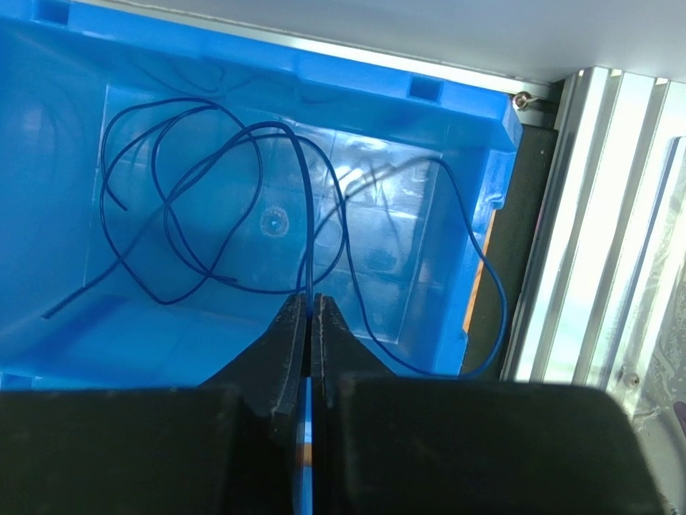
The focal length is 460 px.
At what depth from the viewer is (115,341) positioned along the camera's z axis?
22.2 cm

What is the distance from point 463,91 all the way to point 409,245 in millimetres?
133

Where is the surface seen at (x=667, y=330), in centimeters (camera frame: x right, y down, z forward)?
(21.6, 4.9, 32.3)

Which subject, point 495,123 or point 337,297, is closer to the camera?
point 495,123

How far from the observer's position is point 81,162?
0.240 metres

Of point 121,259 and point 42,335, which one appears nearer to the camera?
point 42,335

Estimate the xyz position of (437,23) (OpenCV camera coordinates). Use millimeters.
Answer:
(51, -126, 252)

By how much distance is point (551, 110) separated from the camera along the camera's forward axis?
32.4cm

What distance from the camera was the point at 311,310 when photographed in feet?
0.433

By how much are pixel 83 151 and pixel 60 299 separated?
8.2 cm

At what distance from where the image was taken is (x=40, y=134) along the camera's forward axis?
0.197 metres

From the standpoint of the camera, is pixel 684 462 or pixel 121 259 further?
pixel 684 462

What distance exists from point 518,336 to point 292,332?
0.251 m

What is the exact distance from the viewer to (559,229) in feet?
1.011

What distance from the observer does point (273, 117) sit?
0.267 metres

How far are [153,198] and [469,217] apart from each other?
7.14 inches

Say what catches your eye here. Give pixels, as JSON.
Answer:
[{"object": "dark blue cable", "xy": [306, 247]}]

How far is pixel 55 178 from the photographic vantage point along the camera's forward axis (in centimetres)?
21.8
